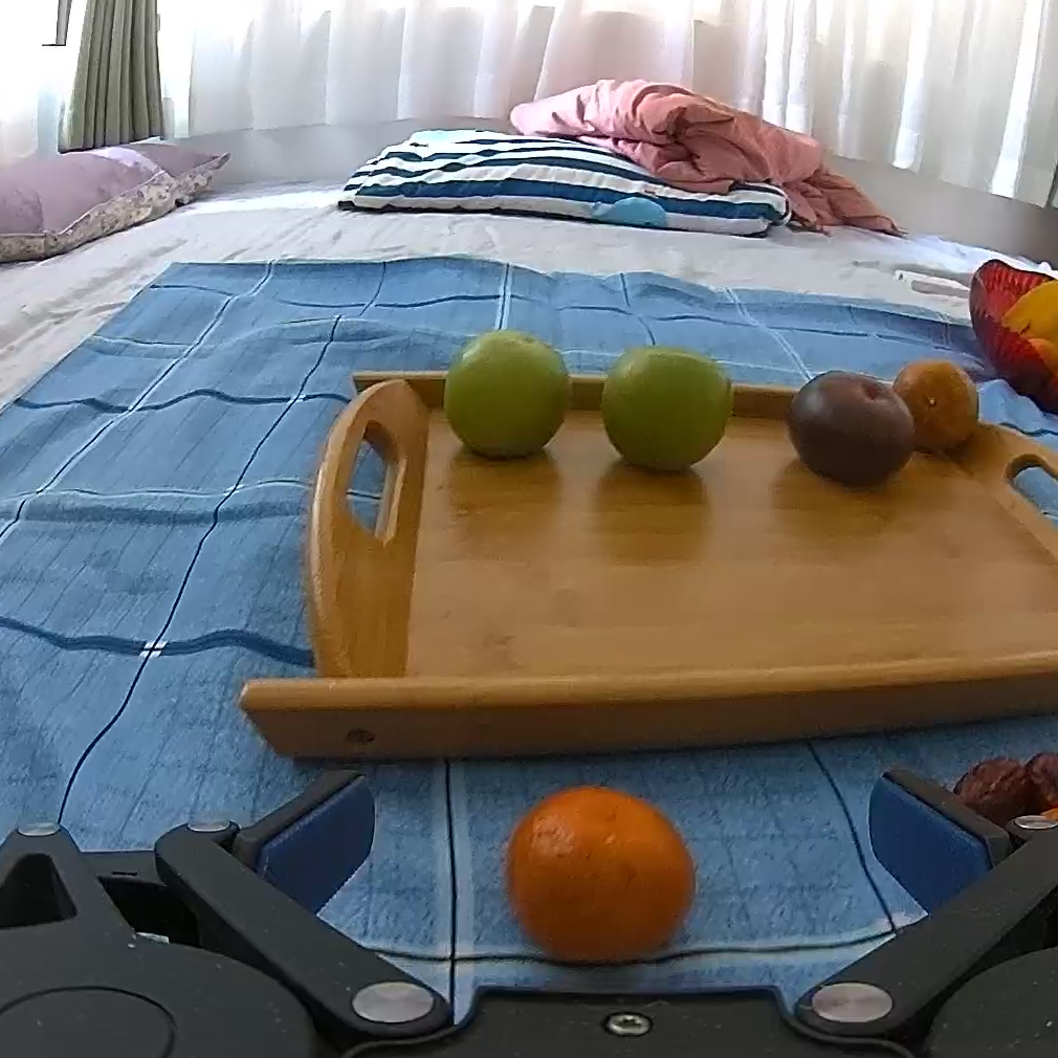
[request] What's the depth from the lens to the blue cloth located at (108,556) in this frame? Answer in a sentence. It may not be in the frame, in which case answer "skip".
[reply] The depth of the blue cloth located at (108,556) is 26.9 cm.
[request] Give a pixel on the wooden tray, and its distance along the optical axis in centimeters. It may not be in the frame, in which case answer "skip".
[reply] (736,598), 28.4 cm
